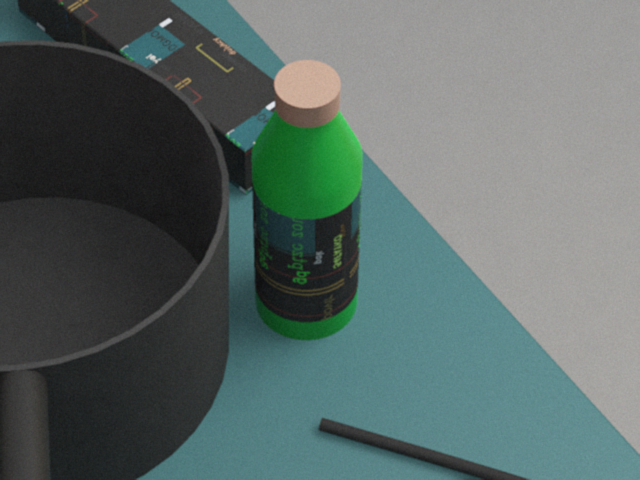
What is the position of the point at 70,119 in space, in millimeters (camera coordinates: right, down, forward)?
(-126, -61, 1048)

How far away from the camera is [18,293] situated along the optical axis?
1053 mm

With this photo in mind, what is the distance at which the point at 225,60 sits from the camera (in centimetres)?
111.5

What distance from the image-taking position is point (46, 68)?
3.354ft

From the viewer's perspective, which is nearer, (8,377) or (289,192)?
(8,377)

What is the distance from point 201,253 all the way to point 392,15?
1.470 meters

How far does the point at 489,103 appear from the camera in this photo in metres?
2.400

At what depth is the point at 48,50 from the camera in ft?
3.323

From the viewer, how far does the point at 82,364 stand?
895mm

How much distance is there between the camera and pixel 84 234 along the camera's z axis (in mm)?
1078

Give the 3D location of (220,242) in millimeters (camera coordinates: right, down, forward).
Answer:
(-45, 1, 936)

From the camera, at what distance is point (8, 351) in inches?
40.54

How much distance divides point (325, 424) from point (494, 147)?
1.383m

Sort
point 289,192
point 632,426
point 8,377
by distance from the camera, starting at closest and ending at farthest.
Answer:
point 8,377, point 289,192, point 632,426

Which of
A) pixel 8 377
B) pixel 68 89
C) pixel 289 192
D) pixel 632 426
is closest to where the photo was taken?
pixel 8 377

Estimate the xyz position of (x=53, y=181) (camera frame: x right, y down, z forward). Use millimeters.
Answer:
(-140, -31, 1085)

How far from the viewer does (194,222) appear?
1.045 m

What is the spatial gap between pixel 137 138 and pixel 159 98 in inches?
1.64

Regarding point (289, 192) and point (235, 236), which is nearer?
point (289, 192)

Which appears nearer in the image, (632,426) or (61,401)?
(61,401)

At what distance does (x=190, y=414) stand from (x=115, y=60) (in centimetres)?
17.5

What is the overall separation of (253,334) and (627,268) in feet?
4.125

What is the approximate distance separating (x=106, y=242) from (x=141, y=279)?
31 millimetres
